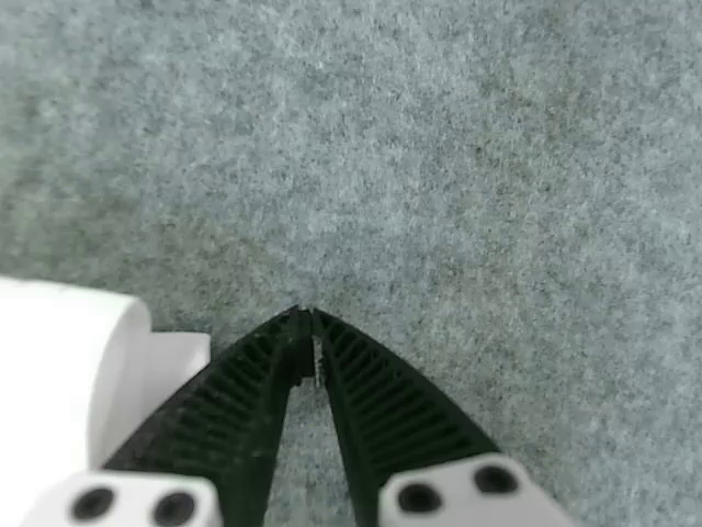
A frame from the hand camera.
ok so pixel (681,445) and pixel (309,404), which one is further away from the camera in this shot
Use a full sentence.
Checking pixel (681,445) against pixel (309,404), the farther from the camera turns out to be pixel (681,445).
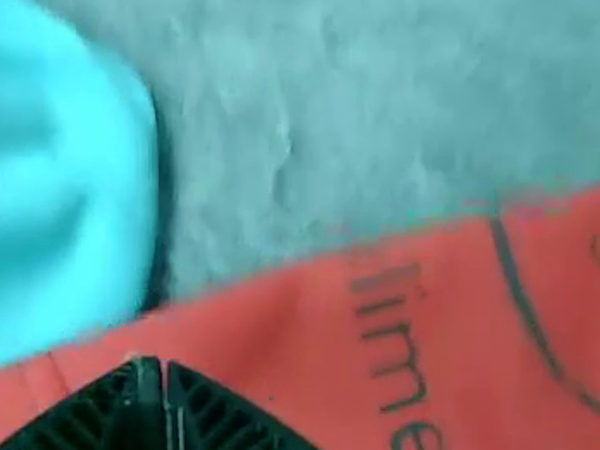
ok so pixel (423,47) and pixel (109,404), which one is further away from the camera in this shot
Use a full sentence.
Checking pixel (423,47) against pixel (109,404), the farther from the camera turns out to be pixel (423,47).
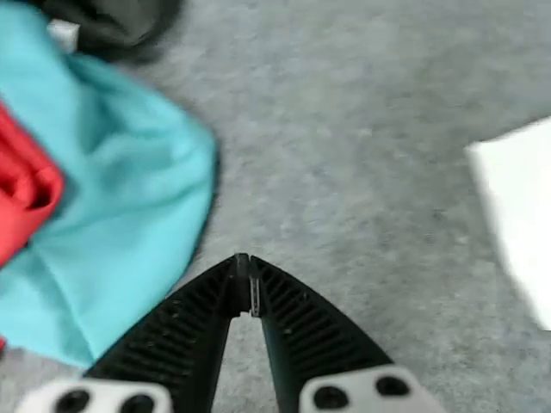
ok so pixel (535,165) and the teal shirt located at (112,214), which one is further away from the camera in this shot
Use a full sentence.
Checking pixel (535,165) against the teal shirt located at (112,214), the farther from the camera turns out to be pixel (535,165).
